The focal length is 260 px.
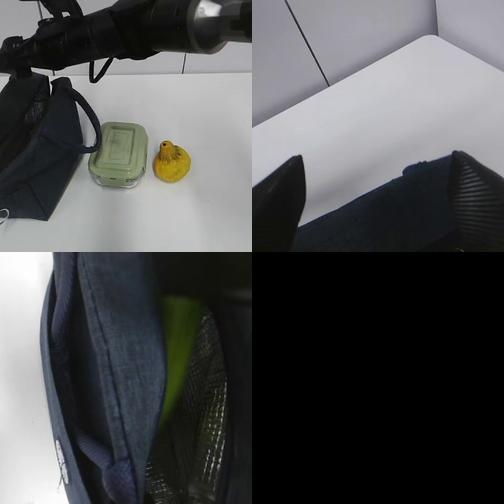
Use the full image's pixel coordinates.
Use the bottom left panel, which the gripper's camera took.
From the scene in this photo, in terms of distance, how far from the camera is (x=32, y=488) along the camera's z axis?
31.0 centimetres

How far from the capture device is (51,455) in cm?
31.6

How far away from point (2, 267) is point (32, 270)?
0.037 meters

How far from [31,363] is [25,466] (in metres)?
0.124

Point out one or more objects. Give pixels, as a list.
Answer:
- cucumber (179,351)

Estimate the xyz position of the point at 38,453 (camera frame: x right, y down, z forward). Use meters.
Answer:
(-0.105, 0.091, 0.314)

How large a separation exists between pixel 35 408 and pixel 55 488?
9.9 cm

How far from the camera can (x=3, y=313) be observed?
32.4 centimetres

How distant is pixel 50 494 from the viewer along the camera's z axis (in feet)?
1.021

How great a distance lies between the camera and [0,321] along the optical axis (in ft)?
1.060

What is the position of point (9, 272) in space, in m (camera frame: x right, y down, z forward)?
(-0.151, -0.137, 0.330)

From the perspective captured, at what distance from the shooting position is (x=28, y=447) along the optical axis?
31.4cm

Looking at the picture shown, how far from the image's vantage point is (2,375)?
0.317m

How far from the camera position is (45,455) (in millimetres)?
315

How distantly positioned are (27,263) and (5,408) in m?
0.189
